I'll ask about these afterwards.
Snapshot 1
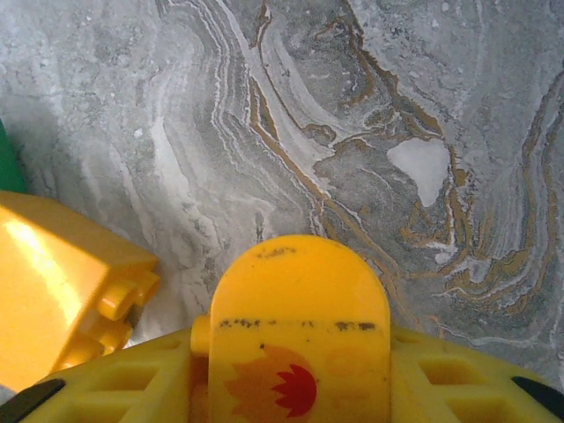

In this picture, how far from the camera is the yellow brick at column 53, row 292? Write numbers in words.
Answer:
seven centimetres
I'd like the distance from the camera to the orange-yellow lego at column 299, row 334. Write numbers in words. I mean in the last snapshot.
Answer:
seven centimetres
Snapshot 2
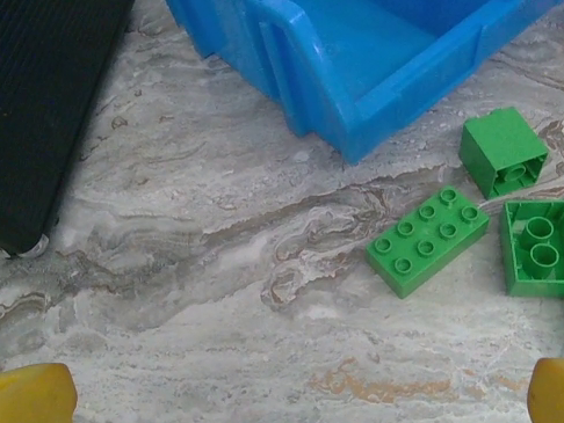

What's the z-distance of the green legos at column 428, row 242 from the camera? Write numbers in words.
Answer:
twenty-four centimetres
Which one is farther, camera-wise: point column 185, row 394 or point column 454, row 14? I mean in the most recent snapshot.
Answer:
point column 454, row 14
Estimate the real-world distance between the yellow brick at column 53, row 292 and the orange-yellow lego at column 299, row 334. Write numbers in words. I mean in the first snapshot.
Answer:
five centimetres
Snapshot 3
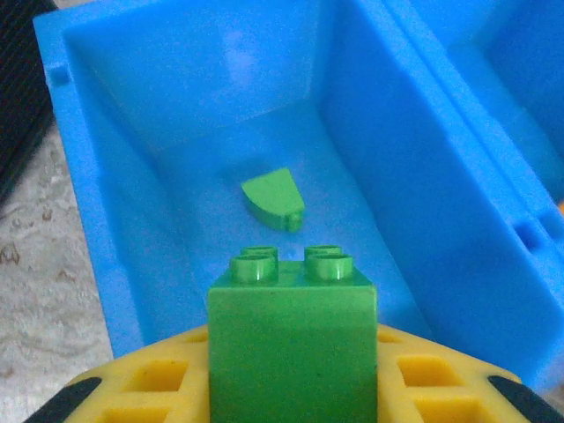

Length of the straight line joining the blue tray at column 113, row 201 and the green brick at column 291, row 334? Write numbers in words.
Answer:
ten centimetres
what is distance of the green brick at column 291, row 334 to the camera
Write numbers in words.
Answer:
six centimetres
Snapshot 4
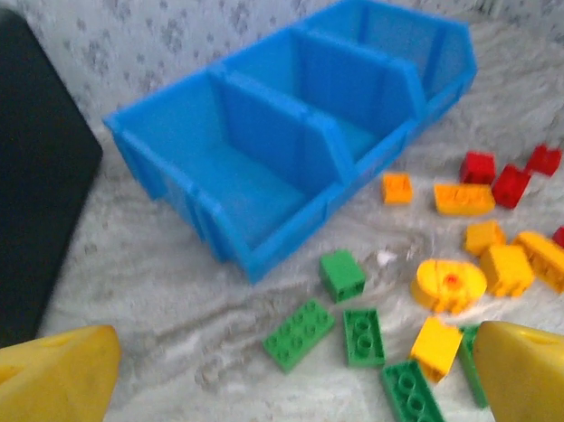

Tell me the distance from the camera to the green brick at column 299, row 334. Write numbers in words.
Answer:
thirty-two centimetres
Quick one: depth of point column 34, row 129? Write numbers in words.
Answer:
thirty-seven centimetres
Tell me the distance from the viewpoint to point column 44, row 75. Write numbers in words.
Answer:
thirty-nine centimetres
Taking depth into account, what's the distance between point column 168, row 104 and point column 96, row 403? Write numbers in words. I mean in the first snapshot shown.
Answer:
eight centimetres
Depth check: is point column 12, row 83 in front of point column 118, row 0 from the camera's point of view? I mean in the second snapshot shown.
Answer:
yes
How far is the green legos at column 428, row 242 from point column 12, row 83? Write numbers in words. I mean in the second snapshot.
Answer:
twenty-eight centimetres
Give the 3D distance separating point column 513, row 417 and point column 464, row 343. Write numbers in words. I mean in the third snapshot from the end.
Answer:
four centimetres
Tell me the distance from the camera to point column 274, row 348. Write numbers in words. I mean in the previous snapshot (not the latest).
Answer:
six centimetres
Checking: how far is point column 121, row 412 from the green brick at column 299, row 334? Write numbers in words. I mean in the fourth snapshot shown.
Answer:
seventeen centimetres
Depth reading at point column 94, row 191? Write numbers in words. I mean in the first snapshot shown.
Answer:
ten centimetres
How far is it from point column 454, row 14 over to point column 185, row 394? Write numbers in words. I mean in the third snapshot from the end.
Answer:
thirty-one centimetres
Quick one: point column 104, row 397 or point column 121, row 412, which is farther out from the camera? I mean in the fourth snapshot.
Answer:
point column 121, row 412
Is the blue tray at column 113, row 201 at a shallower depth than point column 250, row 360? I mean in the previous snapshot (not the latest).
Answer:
no
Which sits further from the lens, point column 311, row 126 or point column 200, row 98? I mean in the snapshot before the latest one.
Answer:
point column 311, row 126
